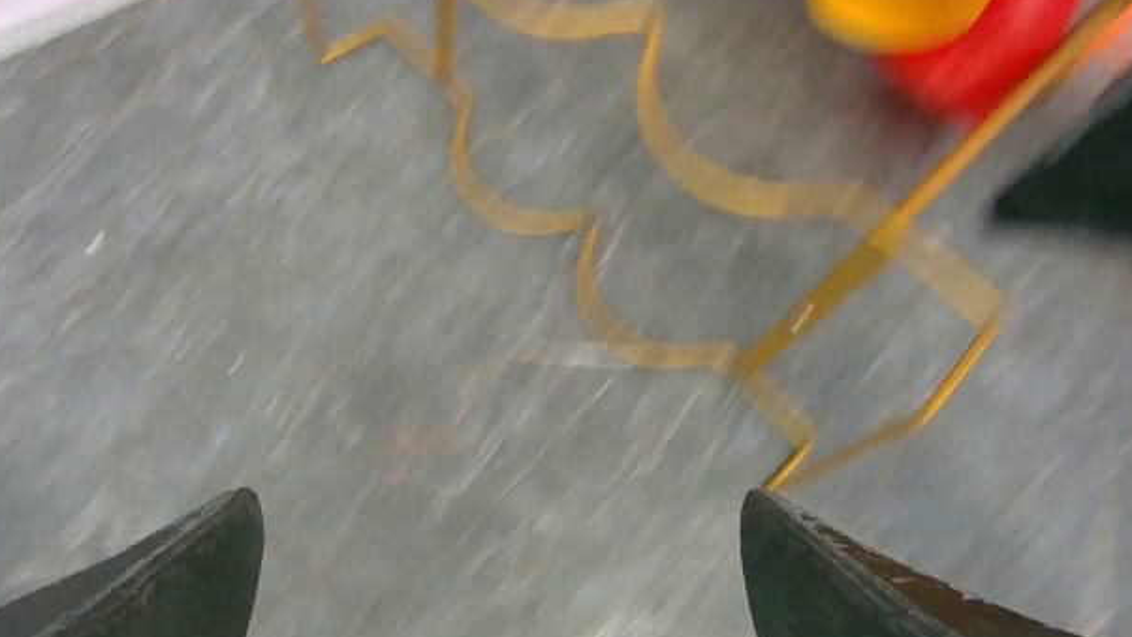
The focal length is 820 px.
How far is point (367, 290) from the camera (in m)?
0.420
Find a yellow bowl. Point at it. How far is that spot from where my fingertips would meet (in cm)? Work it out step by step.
Where the fingertips would meet: at (504, 513), depth ≈ 14.9 cm
Yellow bowl: at (886, 4), depth ≈ 42.3 cm
Forward = object depth - fingertip depth = 42.3 - 14.9 = 27.4 cm
Right of the fingertips ≈ 19.7 cm
Down from the fingertips ≈ -23.3 cm
Distance = √(forward² + right² + down²) = √(27.4² + 19.7² + (-23.3)²) = 41.0 cm
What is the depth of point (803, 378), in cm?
43.9
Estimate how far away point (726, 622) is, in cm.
39.5
